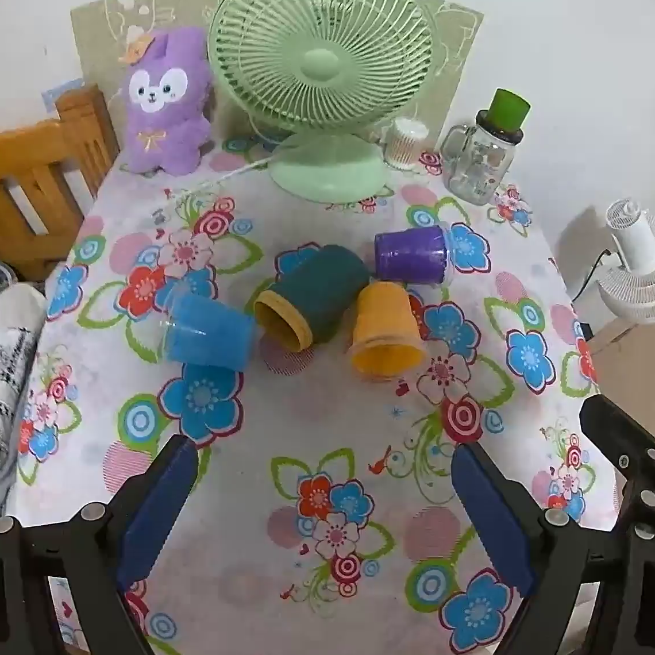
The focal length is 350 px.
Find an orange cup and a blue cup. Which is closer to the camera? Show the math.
Orange cup: pixel (390, 355), depth ≈ 34.2 cm
Blue cup: pixel (205, 332), depth ≈ 28.8 cm
Compare the depths: 28.8 < 34.2
Answer: blue cup
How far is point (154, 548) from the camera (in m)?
0.08
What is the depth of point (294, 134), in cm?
47.0
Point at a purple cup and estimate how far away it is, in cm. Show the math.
Location: (416, 254)
Edges: (413, 227), (413, 283)
Span in the image = 283 - 227 = 56 px
Real span ≈ 6.2 cm
Distance from the camera = focal length × real span / span in the image = 350 × 6.2 / 56 = 38.8 cm
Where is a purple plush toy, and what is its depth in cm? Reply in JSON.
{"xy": [167, 85], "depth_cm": 34.3}
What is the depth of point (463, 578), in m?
0.27
